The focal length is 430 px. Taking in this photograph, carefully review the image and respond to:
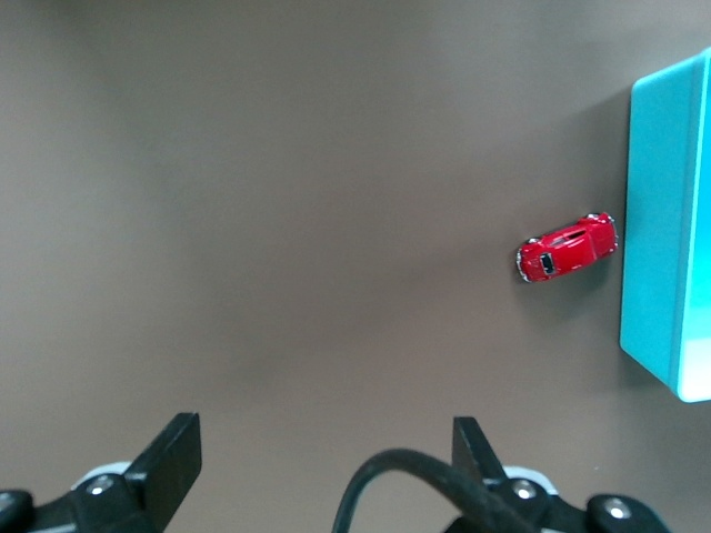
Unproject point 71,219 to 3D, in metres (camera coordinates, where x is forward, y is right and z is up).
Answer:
(0.392, -0.264, 0.045)

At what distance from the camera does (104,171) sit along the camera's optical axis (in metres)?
0.384

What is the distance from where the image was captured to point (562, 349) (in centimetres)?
45.8

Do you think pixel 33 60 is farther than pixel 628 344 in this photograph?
No

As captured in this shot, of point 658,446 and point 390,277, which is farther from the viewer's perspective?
point 658,446

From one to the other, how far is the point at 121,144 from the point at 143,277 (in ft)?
0.400

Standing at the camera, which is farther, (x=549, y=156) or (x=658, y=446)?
(x=658, y=446)

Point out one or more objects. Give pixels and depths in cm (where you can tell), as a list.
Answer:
- blue box (667, 222): 35.4 cm
- black cable (444, 478)
- red beetle toy (567, 247): 38.0 cm

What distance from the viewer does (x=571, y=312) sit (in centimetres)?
44.8

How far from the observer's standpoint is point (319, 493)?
479 millimetres

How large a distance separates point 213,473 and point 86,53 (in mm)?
424

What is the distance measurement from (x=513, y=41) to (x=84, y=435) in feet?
1.876

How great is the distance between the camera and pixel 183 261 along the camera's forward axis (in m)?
0.408

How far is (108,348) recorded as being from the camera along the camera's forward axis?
0.424 m

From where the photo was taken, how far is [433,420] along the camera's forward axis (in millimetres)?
465

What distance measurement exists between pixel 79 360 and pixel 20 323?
63 mm

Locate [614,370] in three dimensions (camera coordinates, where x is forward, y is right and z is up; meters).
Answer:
(0.468, 0.282, -0.112)

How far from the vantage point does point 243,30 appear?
36.5cm
